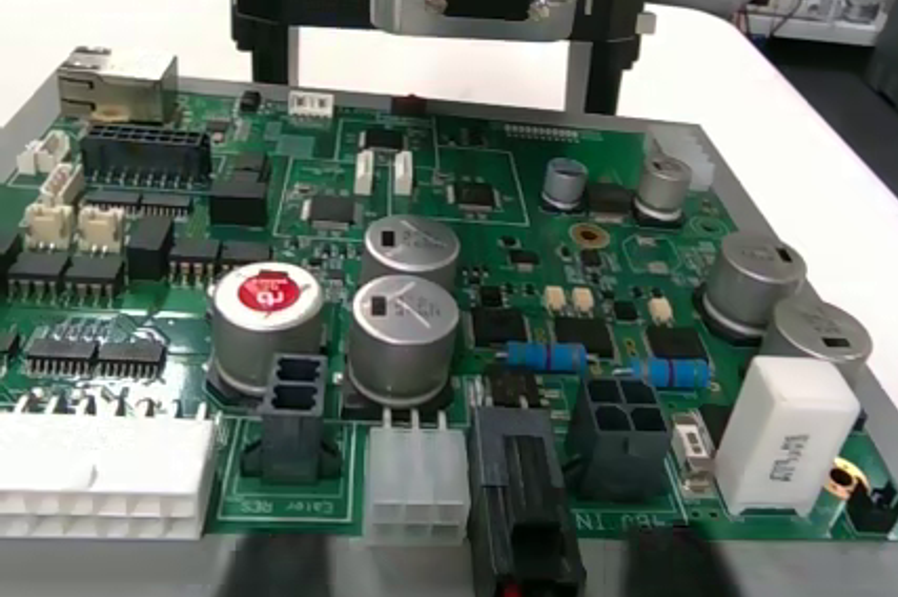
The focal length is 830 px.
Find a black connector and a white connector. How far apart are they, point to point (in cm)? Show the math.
Black connector: pixel (520, 513), depth ≈ 10.7 cm
White connector: pixel (409, 486), depth ≈ 11.3 cm
Difference across the image ≈ 1.5 cm
Depth difference = 11.3 − 10.7 = 0.6 cm
Total distance = √(difference across the image² + depth difference²) = √(1.5² + 0.6²) = 1.6 cm
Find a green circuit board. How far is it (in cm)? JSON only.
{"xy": [629, 261], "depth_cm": 18.5}
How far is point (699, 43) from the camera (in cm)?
80.4
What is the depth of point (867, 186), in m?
0.586
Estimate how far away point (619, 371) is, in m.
0.150
